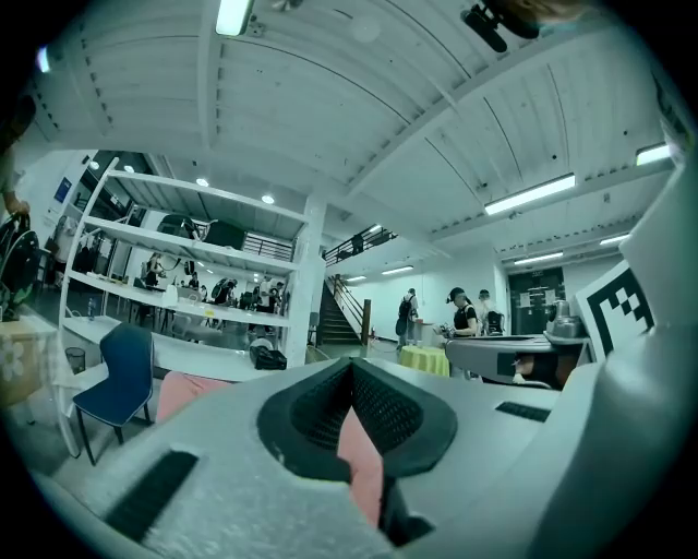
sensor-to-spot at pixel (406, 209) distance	2.53 m
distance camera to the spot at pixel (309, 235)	1.30 m
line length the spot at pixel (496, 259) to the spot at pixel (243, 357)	5.09 m
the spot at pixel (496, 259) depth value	3.23 m
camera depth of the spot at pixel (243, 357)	1.17 m
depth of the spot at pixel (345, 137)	1.42 m
